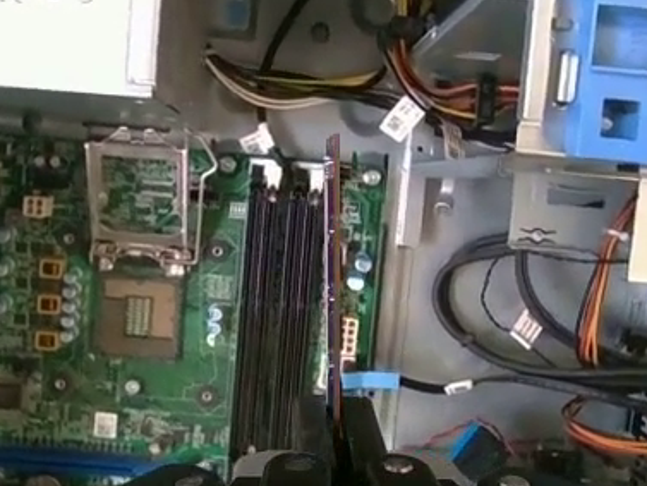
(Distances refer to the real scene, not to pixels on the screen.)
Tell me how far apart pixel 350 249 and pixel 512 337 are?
3.96 inches

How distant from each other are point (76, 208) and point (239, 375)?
11.6cm

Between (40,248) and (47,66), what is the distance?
164 millimetres

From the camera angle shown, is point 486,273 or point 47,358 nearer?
point 47,358

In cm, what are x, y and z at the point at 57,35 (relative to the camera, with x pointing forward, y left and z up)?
(18.8, 7.6, 5.9)

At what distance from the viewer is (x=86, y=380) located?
0.34m

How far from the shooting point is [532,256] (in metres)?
0.36

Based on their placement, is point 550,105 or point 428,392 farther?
point 428,392

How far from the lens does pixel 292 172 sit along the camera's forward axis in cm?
32.7

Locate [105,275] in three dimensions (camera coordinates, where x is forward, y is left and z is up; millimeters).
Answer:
(334, 109, -16)

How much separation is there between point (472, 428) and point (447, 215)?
105 mm

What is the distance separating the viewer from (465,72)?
1.043ft

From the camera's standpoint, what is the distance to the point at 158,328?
0.34 m

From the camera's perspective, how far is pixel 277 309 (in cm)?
33.9

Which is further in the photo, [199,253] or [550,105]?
[199,253]

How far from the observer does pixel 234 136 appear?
0.34m

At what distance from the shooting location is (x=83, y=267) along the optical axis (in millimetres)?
333

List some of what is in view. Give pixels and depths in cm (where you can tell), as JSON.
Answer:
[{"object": "blue drive bracket", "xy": [646, 9], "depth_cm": 18.9}, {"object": "green motherboard", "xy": [30, 387], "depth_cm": 33.8}, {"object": "processor socket", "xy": [143, 316], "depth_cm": 33.8}, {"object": "ram", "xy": [335, 284]}]
